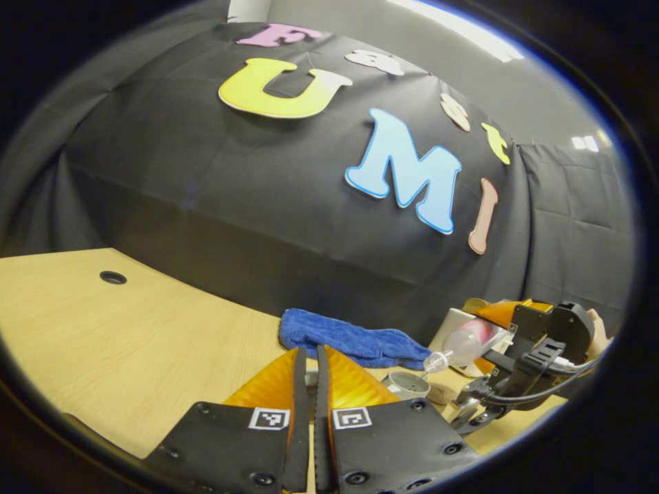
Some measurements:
Let me know the depth of the spot at (222, 219). Measure in cm. 43.7 cm
Out of the spot at (388, 97) and the spot at (169, 197), which one is the farther away? the spot at (388, 97)
distance camera the spot at (395, 182)
Measure in cm. 54.4 cm
From this vantage point, how far off is the spot at (296, 220)? Measure in cm. 48.0 cm
Need the closer of the spot at (149, 291) and the spot at (249, 398) to the camera. the spot at (249, 398)
In three-dimensional space, how far apart are the spot at (149, 291) and the spot at (249, 398)? Measure in cm. 37.3 cm
